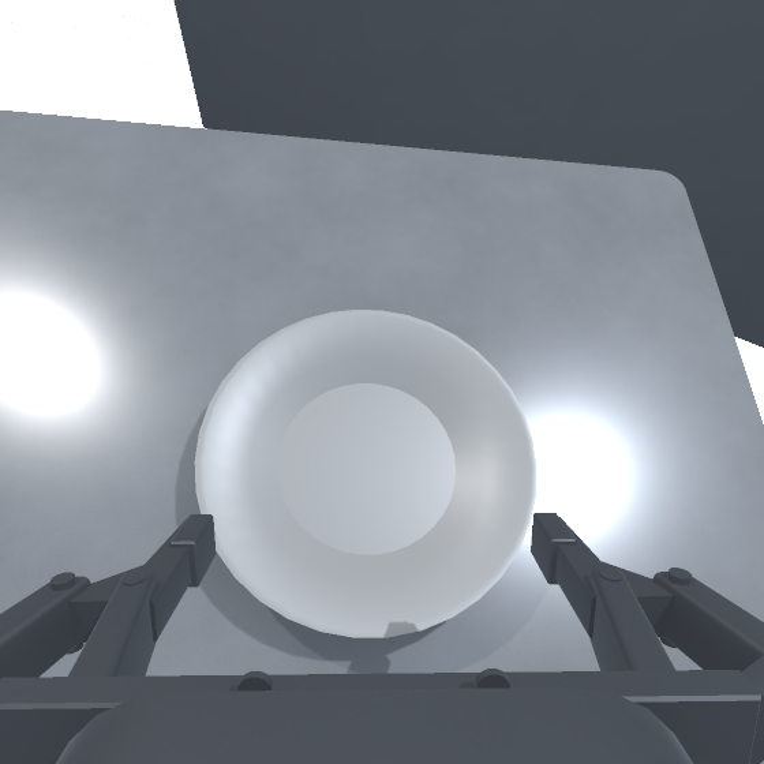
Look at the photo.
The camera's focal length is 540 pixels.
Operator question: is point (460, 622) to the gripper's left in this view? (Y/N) N
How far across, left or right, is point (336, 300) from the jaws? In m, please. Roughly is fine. 0.02 m to the left
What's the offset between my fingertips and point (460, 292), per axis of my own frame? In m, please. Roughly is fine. 0.05 m to the right, 0.06 m up and 0.15 m forward
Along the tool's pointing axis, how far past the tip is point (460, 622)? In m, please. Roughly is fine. 0.05 m
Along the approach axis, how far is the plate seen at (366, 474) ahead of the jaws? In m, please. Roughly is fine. 0.08 m
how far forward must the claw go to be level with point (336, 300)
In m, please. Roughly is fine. 0.14 m
